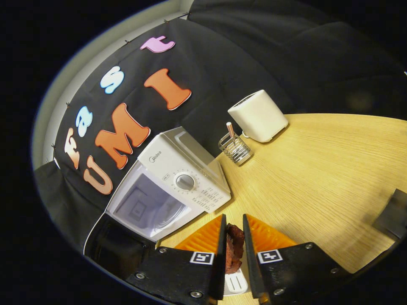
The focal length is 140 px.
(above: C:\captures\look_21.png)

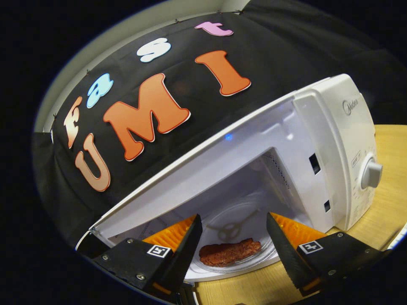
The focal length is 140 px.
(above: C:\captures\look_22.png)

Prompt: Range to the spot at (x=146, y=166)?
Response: 56.2 centimeters

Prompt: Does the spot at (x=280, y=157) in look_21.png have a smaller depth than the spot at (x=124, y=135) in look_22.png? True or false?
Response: true

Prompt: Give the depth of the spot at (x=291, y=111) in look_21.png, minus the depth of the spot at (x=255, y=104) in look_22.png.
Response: 22.2 centimeters

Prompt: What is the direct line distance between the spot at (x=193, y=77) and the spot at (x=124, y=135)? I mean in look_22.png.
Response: 41.9 centimeters

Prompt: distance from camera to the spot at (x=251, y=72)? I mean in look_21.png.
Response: 68.3 centimeters

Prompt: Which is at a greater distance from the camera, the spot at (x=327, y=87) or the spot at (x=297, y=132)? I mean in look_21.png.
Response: the spot at (x=327, y=87)

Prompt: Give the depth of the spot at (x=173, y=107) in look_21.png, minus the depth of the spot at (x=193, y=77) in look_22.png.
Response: 20.6 centimeters

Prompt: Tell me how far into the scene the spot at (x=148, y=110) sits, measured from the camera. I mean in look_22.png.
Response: 53.3 centimeters

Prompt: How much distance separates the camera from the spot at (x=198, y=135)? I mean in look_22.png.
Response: 54.1 centimeters

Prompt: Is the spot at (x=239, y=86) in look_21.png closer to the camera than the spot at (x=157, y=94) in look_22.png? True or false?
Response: false

